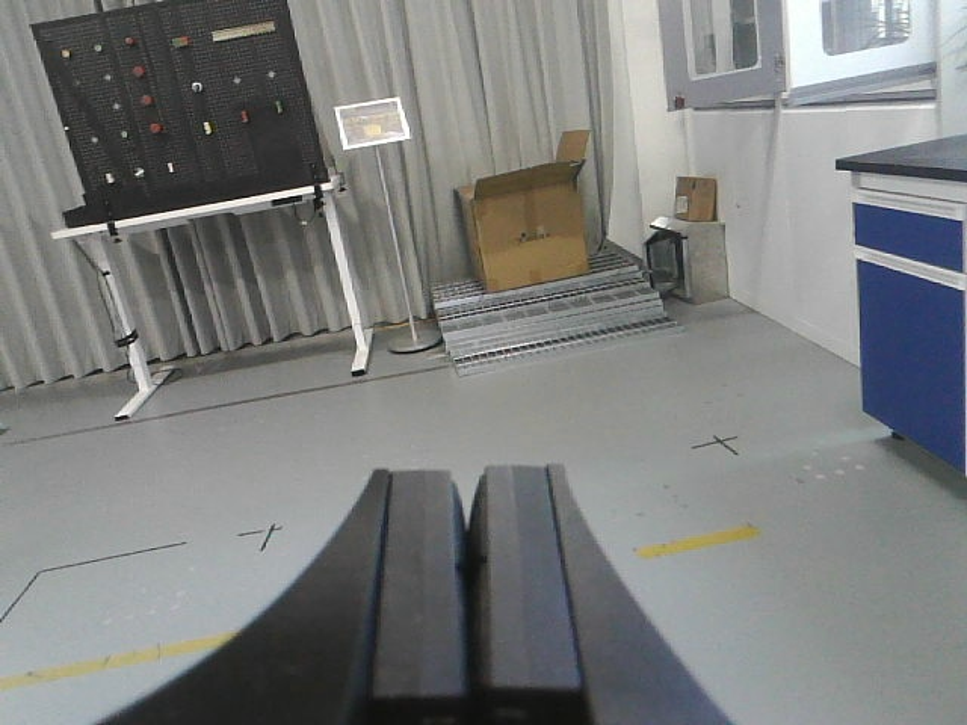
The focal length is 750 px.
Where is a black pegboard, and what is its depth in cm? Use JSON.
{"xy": [180, 92], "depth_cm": 299.5}
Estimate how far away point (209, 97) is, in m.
3.01
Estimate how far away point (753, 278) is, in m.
3.23
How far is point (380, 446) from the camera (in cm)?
252.0
